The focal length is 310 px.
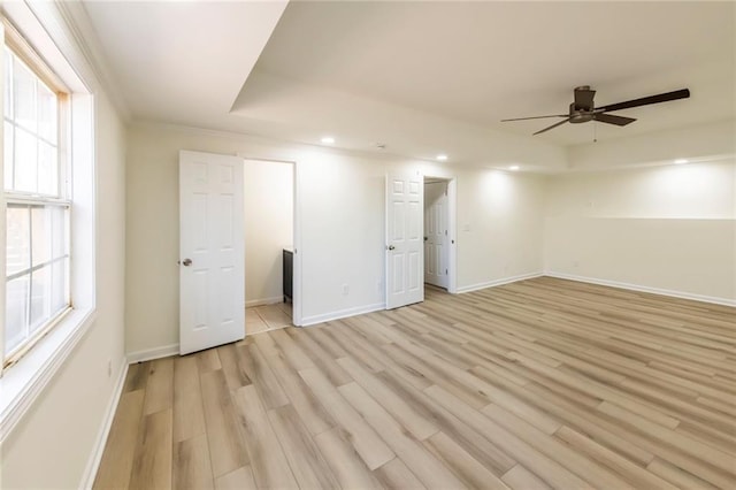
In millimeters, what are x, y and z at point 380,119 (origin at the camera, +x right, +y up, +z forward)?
(138, 1443, 3584)

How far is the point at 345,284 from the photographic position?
14.3 ft

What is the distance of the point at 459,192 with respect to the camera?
555 centimetres

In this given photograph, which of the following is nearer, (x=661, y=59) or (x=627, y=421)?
(x=627, y=421)

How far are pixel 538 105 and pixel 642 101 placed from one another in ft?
3.35

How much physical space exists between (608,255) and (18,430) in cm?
779

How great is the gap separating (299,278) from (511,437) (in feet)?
9.14

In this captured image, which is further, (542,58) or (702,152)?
(702,152)

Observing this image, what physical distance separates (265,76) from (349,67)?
2.60 ft

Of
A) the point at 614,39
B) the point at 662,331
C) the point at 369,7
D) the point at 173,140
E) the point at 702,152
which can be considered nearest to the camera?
the point at 369,7

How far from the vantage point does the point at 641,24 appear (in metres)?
2.17

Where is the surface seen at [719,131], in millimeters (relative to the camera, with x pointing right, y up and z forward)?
(4828, 1557, 4297)

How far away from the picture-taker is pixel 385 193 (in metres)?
4.54

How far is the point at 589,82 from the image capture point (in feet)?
9.99

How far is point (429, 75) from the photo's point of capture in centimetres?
289

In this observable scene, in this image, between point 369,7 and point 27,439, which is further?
point 369,7

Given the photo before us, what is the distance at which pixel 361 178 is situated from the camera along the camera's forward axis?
4.42m

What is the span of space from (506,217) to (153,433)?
6.27 meters

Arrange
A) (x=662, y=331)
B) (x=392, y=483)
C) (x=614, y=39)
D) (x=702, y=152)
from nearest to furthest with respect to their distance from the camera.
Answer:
(x=392, y=483) < (x=614, y=39) < (x=662, y=331) < (x=702, y=152)

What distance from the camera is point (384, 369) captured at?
2.84 m

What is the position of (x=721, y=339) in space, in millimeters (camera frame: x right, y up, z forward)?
(3927, -1054, 3473)

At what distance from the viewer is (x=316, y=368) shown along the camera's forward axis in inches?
112

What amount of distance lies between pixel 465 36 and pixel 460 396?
2682mm
